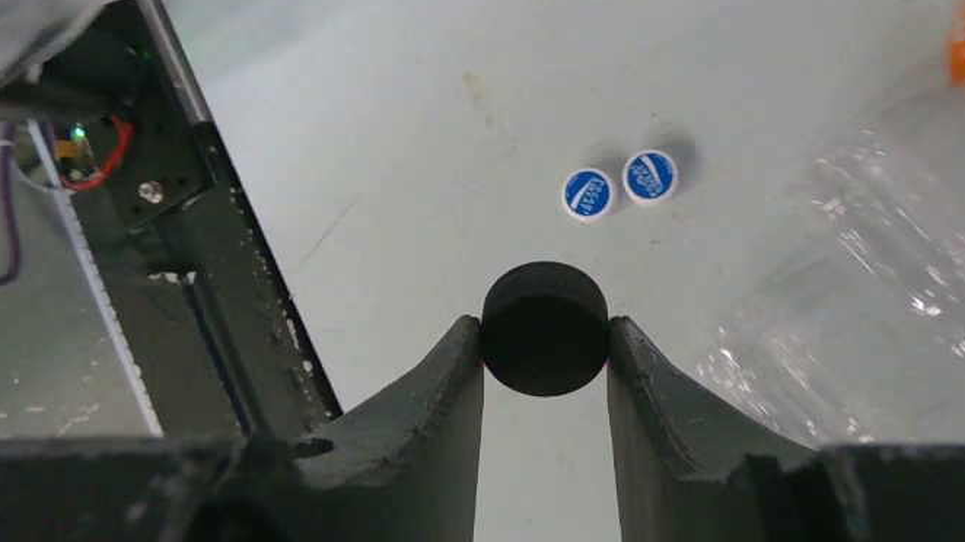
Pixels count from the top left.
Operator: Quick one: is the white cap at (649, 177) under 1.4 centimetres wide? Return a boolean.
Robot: False
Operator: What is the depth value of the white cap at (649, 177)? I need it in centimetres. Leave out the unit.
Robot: 33.4
